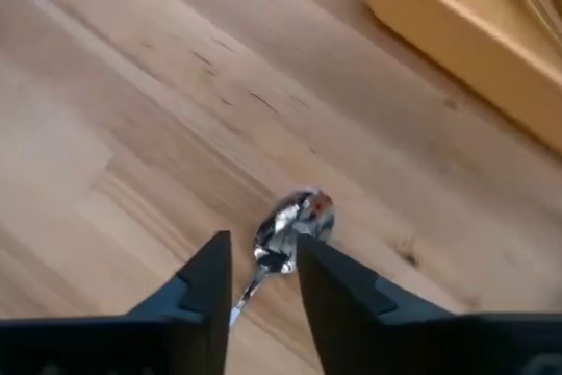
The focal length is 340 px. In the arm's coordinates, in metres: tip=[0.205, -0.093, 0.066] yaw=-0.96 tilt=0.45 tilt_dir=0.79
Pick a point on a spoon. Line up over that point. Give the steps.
Spoon: at (295, 221)
Where the gripper would land: (271, 235)
Error right in the picture: about 0.012 m
Error up in the picture: about 0.006 m
Picture right, in the arm's axes = (cos(yaw), sin(yaw)) = (cos(-0.96), sin(-0.96)) = (0.574, -0.819)
Picture up, in the arm's axes = (-sin(yaw), cos(yaw)) = (0.819, 0.574)
Move = error right * picture right + error up * picture up = 0.012 * (0.574, -0.819) + 0.006 * (0.819, 0.574) = (0.012, -0.006) m
Target = tip + move = (0.205, -0.093) + (0.012, -0.006) = (0.217, -0.099) m
Length of the move = sqrt(0.012^2 + (-0.006)^2) = 0.013 m
Lined up before moving (within 0.02 m)? 0.013 < 0.02, so yes
